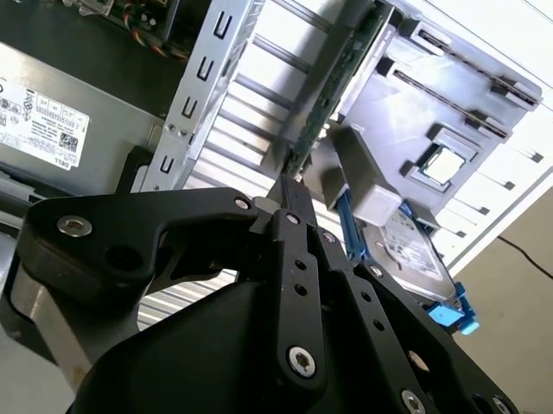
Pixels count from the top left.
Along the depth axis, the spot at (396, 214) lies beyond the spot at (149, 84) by 14.3 cm.
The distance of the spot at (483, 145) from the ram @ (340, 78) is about 19.2 cm.
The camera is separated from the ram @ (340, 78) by 27.8 cm.
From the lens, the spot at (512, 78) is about 32.7 cm away.
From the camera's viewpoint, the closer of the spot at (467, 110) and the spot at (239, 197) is the spot at (239, 197).
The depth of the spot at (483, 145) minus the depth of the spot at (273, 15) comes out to 5.4 cm.
